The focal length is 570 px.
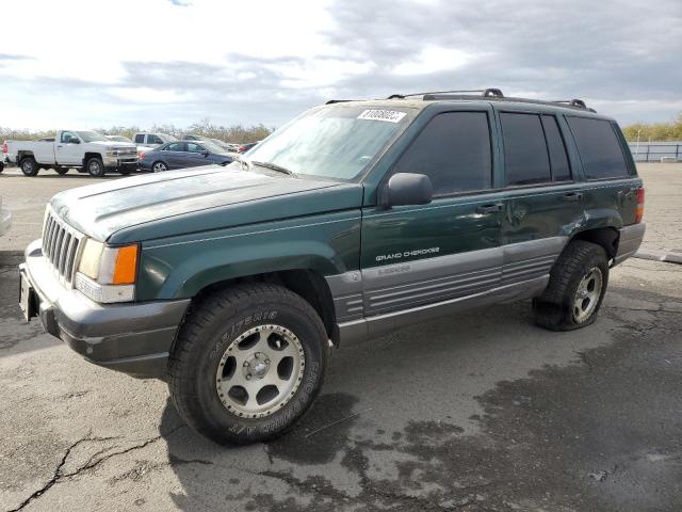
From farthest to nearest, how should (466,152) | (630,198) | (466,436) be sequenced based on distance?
(630,198) > (466,152) > (466,436)

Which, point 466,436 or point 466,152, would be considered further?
point 466,152

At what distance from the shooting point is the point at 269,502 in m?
2.52

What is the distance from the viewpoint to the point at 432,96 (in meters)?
3.87

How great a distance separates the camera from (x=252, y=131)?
5047cm

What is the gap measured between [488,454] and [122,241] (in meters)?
2.08

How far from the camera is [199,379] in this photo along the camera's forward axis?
107 inches

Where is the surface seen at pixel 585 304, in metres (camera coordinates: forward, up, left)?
(4.91, -0.42, -2.10)

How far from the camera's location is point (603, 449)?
3016 mm

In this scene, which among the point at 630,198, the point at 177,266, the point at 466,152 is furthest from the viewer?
the point at 630,198

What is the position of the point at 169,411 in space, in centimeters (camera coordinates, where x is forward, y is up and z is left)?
(333, -90, 100)

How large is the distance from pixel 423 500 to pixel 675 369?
257cm

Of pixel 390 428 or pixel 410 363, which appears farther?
pixel 410 363

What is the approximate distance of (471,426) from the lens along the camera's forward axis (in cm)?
323

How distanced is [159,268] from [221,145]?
21.5 metres

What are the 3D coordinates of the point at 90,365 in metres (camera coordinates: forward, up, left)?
(3.88, -0.74, 1.71)

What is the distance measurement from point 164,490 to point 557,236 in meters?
3.27

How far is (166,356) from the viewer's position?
2682 mm

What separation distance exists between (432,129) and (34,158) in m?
22.2

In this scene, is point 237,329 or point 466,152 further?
point 466,152

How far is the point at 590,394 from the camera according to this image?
12.1 feet

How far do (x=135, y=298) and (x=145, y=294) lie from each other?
0.04 meters

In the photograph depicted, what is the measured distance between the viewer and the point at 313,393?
3133 mm
